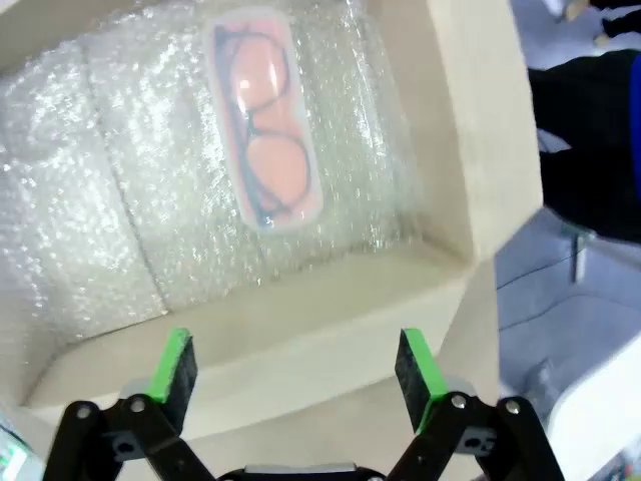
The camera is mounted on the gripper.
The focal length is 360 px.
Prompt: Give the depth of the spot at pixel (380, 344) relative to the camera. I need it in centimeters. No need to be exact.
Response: ~25 centimeters

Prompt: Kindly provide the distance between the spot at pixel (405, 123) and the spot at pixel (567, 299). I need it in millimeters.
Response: ~1896 millimeters

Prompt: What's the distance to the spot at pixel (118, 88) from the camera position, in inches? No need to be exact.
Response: ~9 inches

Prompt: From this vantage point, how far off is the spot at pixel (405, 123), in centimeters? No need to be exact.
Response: ~25 centimeters

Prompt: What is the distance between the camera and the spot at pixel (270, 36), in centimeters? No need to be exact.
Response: ~22 centimeters

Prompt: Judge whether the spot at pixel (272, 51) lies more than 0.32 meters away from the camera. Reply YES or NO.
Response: NO

